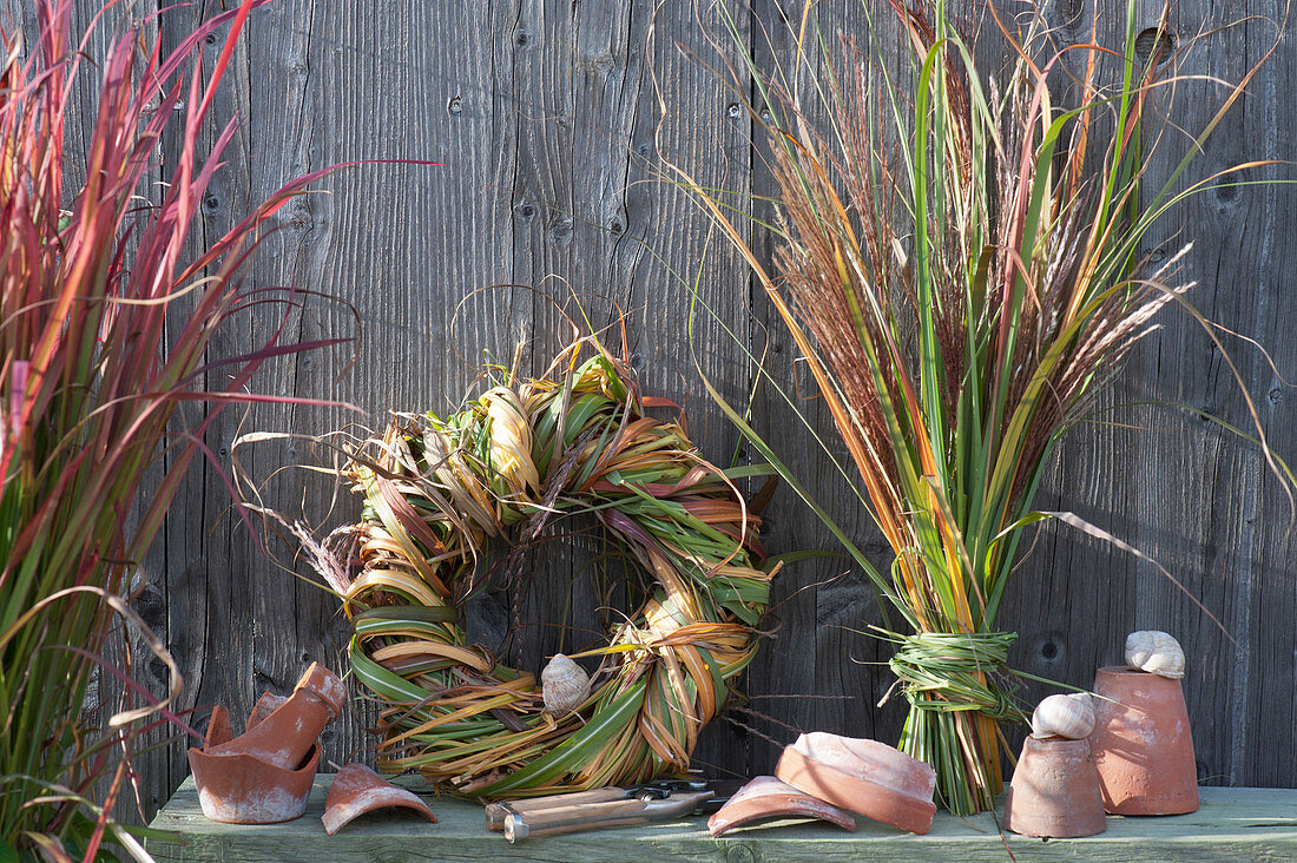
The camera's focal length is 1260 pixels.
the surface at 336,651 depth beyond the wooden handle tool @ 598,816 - 17 cm
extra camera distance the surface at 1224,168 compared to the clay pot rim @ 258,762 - 15 cm
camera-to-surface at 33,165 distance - 68 cm
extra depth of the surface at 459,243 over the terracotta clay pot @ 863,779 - 18 cm
